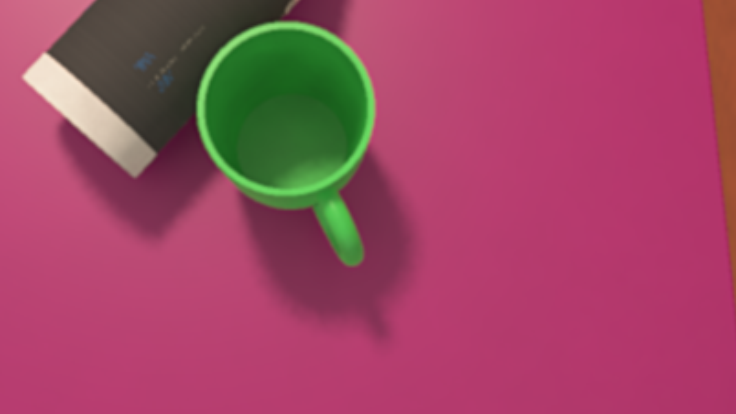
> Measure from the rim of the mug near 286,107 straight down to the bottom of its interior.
8 cm
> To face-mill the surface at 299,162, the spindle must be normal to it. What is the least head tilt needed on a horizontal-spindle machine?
90°
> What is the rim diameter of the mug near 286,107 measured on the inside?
7 cm
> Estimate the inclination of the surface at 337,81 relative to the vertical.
5°
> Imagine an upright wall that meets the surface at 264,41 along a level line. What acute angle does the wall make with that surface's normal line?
89°
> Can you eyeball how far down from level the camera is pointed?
81°
